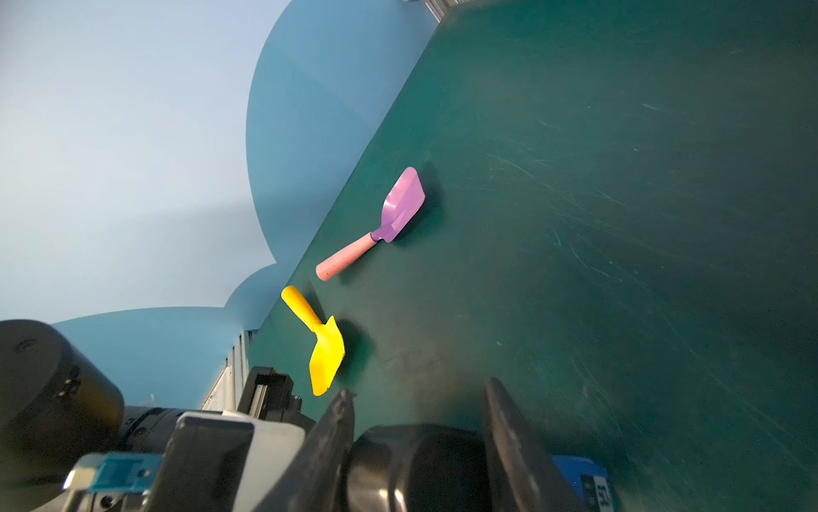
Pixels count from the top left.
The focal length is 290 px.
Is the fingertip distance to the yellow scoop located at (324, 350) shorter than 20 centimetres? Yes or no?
No
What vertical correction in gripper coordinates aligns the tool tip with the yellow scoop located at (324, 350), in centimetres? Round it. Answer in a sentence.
The up/down offset of the yellow scoop located at (324, 350) from the tool axis, in the gripper's own frame, is 21 centimetres down.
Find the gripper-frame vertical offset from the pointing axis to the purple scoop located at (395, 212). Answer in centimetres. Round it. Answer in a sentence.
The up/down offset of the purple scoop located at (395, 212) from the tool axis, in the tool frame, is 6 centimetres down.
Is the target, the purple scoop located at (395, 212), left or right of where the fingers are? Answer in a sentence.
The lateral correction needed for the purple scoop located at (395, 212) is to the left.
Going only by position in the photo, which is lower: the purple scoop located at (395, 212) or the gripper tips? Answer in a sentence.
In the photo, the gripper tips appear lower than the purple scoop located at (395, 212).
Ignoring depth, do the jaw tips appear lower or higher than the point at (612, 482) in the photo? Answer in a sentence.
The jaw tips are higher in the photo.
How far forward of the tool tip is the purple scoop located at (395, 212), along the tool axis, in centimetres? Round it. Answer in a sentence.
The gripper's remaining advance to be level with the purple scoop located at (395, 212) is 28 centimetres.
